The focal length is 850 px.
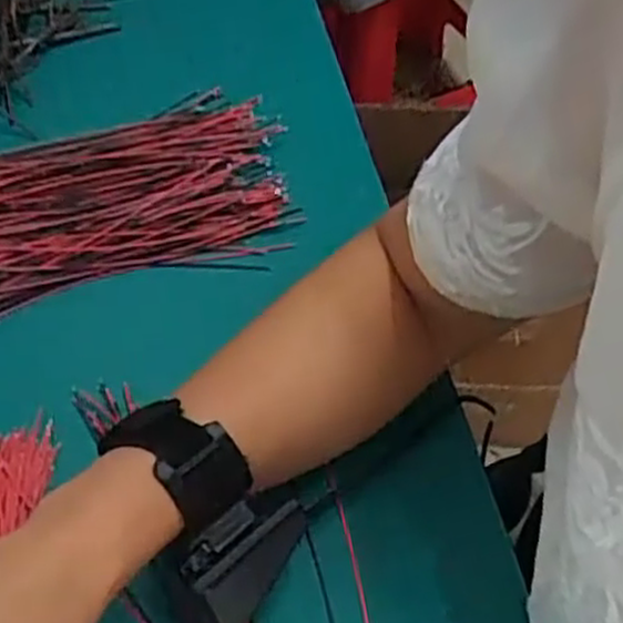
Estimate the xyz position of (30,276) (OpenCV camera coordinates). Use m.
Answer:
(-0.163, -0.020, 0.488)

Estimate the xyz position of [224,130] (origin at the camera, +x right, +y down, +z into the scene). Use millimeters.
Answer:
(-58, -119, 565)

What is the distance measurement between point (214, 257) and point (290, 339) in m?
0.15

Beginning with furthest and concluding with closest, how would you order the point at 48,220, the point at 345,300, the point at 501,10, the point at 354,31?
the point at 354,31, the point at 48,220, the point at 345,300, the point at 501,10

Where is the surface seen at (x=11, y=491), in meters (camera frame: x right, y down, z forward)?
(-0.151, 0.090, 0.417)

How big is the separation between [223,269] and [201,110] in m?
0.13

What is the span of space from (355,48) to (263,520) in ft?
3.50

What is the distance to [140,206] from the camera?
523mm

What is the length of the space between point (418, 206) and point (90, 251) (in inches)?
8.47

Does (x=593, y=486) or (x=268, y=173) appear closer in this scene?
(x=593, y=486)

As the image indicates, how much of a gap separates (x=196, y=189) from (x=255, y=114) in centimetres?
7.8

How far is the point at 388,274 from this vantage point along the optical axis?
1.307 feet

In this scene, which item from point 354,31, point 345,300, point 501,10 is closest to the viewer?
point 501,10

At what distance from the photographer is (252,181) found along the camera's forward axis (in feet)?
1.78

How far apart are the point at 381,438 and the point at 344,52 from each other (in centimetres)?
97.7

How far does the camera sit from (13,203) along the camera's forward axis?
51.2 centimetres

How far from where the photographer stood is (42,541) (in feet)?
0.98

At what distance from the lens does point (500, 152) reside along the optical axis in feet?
0.97

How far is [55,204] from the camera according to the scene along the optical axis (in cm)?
52.0

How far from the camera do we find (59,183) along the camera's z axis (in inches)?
20.84

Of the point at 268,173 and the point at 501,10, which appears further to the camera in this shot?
the point at 268,173

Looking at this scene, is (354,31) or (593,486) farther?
(354,31)

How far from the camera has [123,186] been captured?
0.53 m
